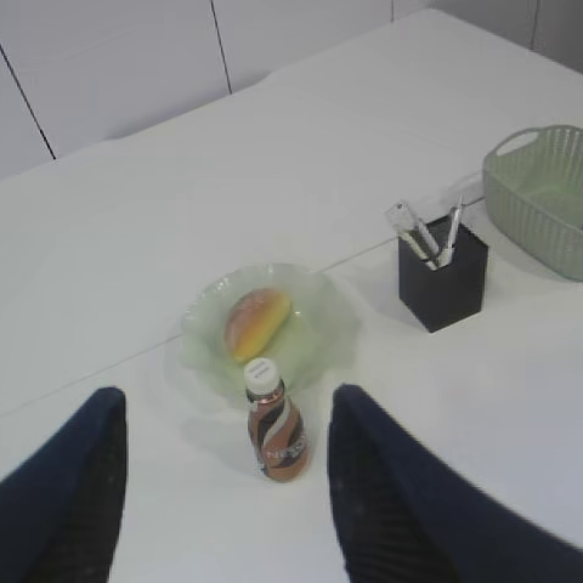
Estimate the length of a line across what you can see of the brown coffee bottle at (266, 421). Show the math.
Real size ~ 5.2 cm
Edge pixels: (248, 427), (298, 411)
Apparent size = sqrt((298 - 248)**2 + (427 - 411)**2) = 52 px
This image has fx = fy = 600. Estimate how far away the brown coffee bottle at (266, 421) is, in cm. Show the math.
Depth = focal length * real size / apparent size = 600 * 5.2 / 52 = 60.0 cm
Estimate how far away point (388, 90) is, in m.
1.12
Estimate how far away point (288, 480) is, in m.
0.63
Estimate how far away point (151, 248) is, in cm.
96.1
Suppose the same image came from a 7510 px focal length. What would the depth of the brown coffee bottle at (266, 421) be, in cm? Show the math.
Depth = focal length * real size / apparent size = 7510 * 5.2 / 52 = 751.0 cm
